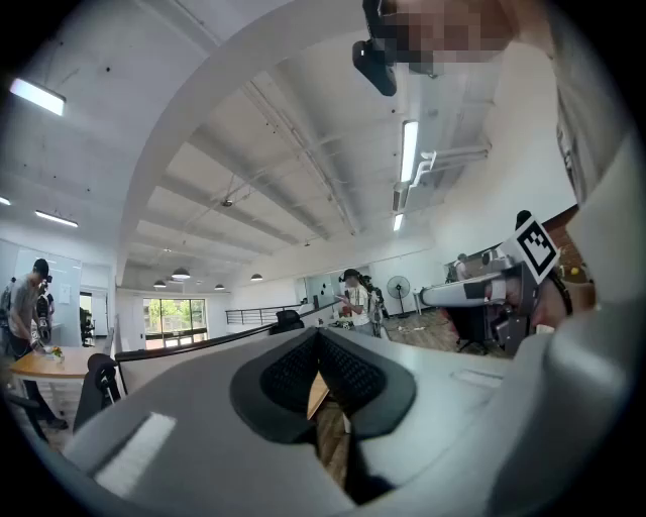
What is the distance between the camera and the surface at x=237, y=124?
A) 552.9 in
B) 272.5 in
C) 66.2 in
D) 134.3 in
C
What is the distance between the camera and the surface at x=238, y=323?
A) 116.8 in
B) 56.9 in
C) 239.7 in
C
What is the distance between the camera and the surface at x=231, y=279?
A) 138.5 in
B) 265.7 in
B
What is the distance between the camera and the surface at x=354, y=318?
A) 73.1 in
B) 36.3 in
A
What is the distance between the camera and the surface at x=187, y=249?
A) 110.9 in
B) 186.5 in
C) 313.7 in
B
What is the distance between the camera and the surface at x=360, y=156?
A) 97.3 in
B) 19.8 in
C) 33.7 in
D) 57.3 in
A
